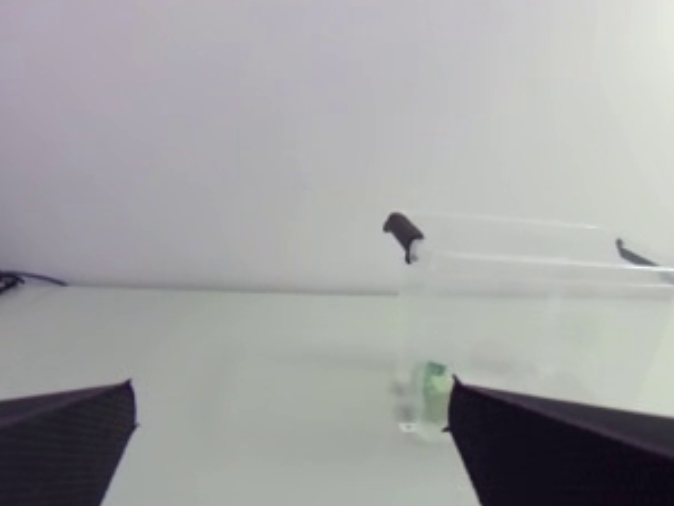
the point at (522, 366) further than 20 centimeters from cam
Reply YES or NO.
YES
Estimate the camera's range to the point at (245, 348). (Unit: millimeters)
595 millimeters
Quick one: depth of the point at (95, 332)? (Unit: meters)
0.594 meters
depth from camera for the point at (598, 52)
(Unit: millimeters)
768 millimeters
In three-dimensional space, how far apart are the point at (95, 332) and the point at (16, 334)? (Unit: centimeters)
10.9 centimeters
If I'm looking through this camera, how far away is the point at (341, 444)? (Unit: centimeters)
42.2 centimeters
